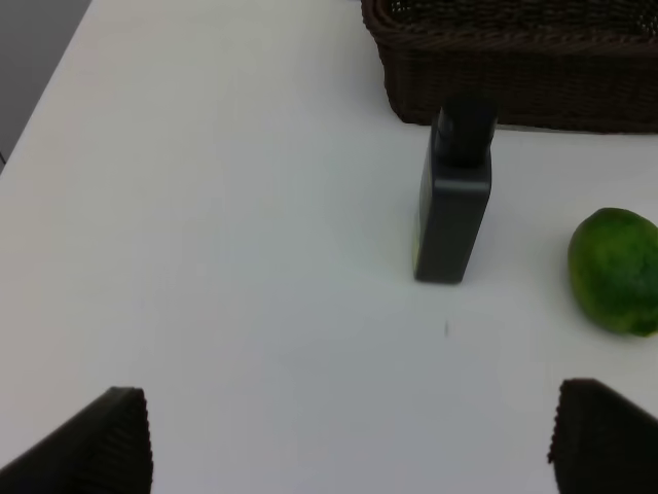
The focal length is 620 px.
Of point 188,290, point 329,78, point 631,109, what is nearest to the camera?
point 188,290

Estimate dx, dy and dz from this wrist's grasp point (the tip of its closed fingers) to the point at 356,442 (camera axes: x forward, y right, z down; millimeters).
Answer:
(245, 10, 82)

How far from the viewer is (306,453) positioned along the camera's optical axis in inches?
14.35

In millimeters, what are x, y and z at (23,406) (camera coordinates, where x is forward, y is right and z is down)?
(376, -185, 92)

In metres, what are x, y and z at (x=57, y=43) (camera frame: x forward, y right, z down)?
(0.712, -0.313, -0.234)

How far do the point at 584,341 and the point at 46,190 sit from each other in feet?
1.30

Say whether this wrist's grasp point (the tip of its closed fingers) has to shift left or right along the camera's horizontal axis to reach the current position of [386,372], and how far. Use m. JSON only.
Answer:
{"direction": "right", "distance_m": 0.030}

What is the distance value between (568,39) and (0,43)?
24.07 inches

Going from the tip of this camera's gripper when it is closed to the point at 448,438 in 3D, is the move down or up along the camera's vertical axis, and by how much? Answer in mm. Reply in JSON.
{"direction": "down", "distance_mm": 81}

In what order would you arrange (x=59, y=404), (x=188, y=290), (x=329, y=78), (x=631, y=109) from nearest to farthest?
(x=59, y=404) < (x=188, y=290) < (x=631, y=109) < (x=329, y=78)

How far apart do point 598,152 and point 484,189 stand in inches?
8.36

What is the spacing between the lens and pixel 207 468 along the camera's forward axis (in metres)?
0.36

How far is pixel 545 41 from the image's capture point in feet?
1.44

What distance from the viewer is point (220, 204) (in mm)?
469

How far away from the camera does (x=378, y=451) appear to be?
0.37 meters

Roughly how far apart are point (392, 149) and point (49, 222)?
0.27 m

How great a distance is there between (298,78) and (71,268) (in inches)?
9.96

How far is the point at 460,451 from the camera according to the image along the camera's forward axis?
0.37m

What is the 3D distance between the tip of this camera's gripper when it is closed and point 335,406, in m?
0.27

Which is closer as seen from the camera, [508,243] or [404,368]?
[404,368]

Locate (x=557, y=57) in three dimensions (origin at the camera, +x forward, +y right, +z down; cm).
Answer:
(44.5, 15.8, -13.7)

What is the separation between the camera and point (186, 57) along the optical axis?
56.6 centimetres

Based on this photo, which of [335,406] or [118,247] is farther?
[118,247]

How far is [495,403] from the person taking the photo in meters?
0.39

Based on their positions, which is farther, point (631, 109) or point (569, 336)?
point (631, 109)

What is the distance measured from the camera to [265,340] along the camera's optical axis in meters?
0.41

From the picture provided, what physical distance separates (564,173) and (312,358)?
256 mm
